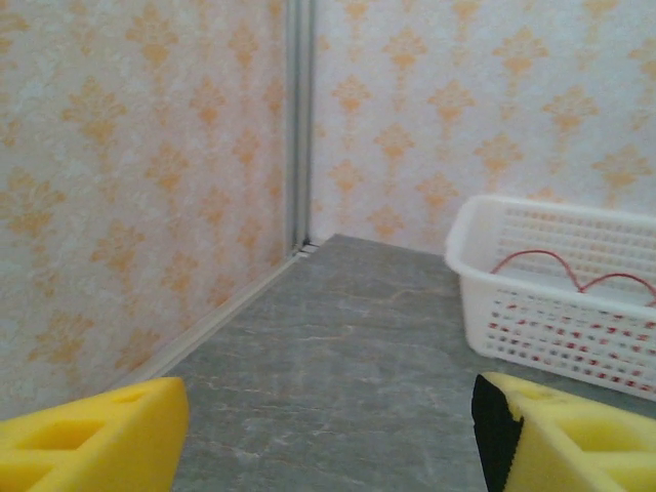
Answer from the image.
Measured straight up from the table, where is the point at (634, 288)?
Its height is 19 mm.
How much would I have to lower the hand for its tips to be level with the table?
The tips are 188 mm up.
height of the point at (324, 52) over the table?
Its height is 275 mm.
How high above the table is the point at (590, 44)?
It's 291 mm up.
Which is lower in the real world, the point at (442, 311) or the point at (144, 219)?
The point at (442, 311) is lower.
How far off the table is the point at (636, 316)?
It's 100 mm up.
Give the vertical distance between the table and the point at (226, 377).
Its height is 0 mm.
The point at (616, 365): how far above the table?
Its height is 38 mm.
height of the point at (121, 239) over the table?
Its height is 99 mm.
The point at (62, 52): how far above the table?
Its height is 261 mm.
